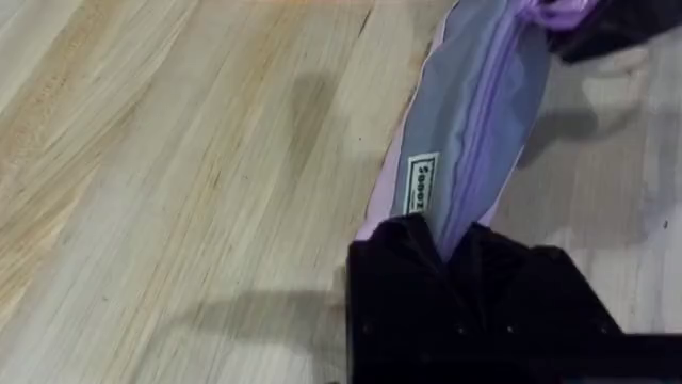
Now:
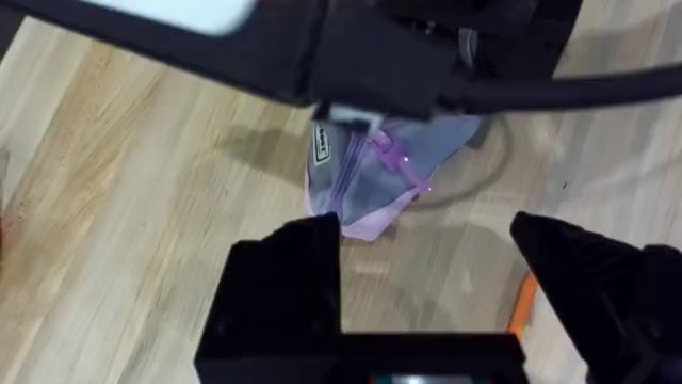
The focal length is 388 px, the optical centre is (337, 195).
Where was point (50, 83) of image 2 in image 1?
out of view
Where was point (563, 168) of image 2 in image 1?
[659, 202]
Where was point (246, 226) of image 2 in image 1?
[261, 294]
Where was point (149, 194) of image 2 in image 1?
[116, 254]
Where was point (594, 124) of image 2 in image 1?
[680, 151]
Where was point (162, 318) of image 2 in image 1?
out of view
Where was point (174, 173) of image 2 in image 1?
[154, 223]
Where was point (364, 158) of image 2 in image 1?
moved
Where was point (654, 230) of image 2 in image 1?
out of view
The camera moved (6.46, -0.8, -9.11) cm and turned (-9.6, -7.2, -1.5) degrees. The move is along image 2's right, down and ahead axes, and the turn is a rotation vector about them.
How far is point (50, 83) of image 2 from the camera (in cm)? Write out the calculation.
Match in image 1: out of view, so can't triangulate
Depth by eye ≈ 39.7 cm
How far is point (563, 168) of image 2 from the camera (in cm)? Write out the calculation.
Match in image 1: (659, 202)
Lens distortion: small
With the camera's turn undone = (659, 202) rotated by (9.6, 7.2, 1.5) degrees = (756, 144)
Shift in x = 756 - 563 = 193 px
Pixels from centre = 756 - 337 = 419 px
Depth = (focal length * move right - pixels from centre * move ahead) / shift = (388 * 6.46 - 419 * (-9.11)) / 193 = (2506.48 - (-3817.09)) / 193 = 6323.57 / 193 = 32.8 cm
